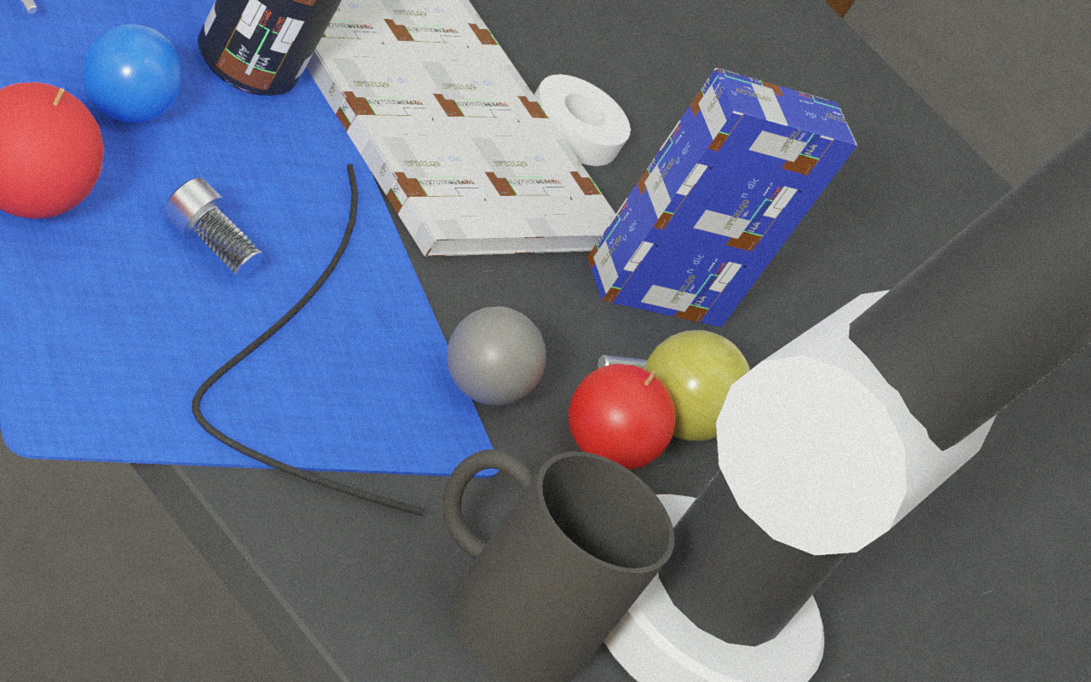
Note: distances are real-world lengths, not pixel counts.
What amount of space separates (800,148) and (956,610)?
0.298 metres

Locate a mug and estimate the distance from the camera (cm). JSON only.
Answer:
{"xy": [545, 578], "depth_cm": 116.6}

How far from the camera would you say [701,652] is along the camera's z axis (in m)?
1.240

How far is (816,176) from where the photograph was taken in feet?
4.751

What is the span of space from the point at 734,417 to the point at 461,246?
0.317 meters

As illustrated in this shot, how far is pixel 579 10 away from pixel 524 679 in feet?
2.216

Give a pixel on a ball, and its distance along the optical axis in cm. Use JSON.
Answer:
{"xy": [132, 73], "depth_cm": 133.7}

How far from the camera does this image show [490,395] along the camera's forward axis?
1.325 metres

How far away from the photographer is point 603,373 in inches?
53.12

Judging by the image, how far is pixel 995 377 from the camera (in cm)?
112.1

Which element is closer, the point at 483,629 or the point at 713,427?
the point at 483,629

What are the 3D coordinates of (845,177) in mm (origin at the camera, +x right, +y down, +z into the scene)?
(224, -122, 1752)

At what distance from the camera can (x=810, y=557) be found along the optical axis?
3.990ft

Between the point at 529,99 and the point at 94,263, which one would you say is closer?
the point at 94,263

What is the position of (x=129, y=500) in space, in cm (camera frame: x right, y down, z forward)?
(-38.1, 14.7, 215.3)

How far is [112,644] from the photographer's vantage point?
2.025 metres

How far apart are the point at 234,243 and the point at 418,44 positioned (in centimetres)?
30.3

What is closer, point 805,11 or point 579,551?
point 579,551

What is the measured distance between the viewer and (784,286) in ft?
5.261
